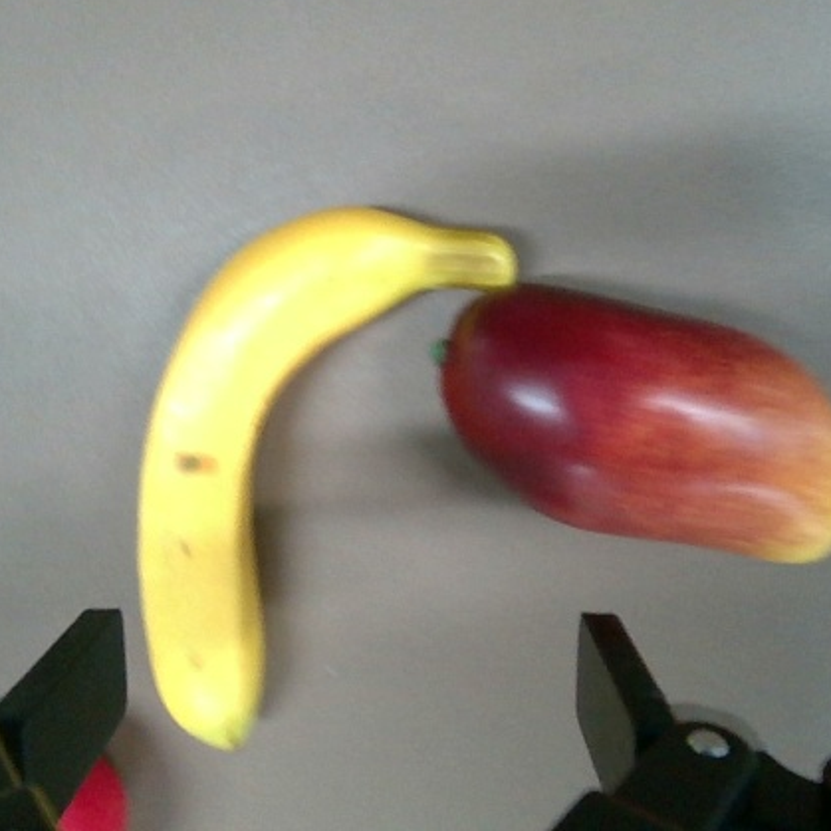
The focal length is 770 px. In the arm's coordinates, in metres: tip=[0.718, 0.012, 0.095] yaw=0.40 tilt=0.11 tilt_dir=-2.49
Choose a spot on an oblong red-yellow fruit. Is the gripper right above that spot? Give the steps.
Oblong red-yellow fruit: at (651, 421)
Spot straight below the gripper: (400, 513)
Error right in the image ≈ 0.069 m
Error up in the image ≈ 0.043 m
Image right, in the arm's axes = (cos(yaw), sin(yaw)) = (cos(0.40), sin(0.40)) = (0.921, 0.389)
Image up, in the arm's axes = (-sin(yaw), cos(yaw)) = (-0.389, 0.921)
Move = error right · image right + error up · image up = 0.069 · (0.921, 0.389) + 0.043 · (-0.389, 0.921) = (0.047, 0.066) m
Target = tip + move = (0.718, 0.012) + (0.047, 0.066) = (0.765, 0.078) m
Length of the move = √(0.047² + 0.066²) = 0.081 m
Lined up (within 0.02 m)? 0.081 ≥ 0.02, so no
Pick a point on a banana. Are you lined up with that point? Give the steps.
Banana: at (237, 455)
Spot straight below the gripper: (400, 513)
Error right in the image ≈ -0.045 m
Error up in the image ≈ 0.028 m
Image right, in the arm's axes = (cos(yaw), sin(yaw)) = (cos(0.40), sin(0.40)) = (0.921, 0.389)
Image up, in the arm's axes = (-sin(yaw), cos(yaw)) = (-0.389, 0.921)
Move = error right · image right + error up · image up = -0.045 · (0.921, 0.389) + 0.028 · (-0.389, 0.921) = (-0.052, 0.008) m
Target = tip + move = (0.718, 0.012) + (-0.052, 0.008) = (0.666, 0.020) m
Length of the move = √((-0.052)² + 0.008²) = 0.053 m
Lined up (within 0.02 m)? 0.053 ≥ 0.02, so no
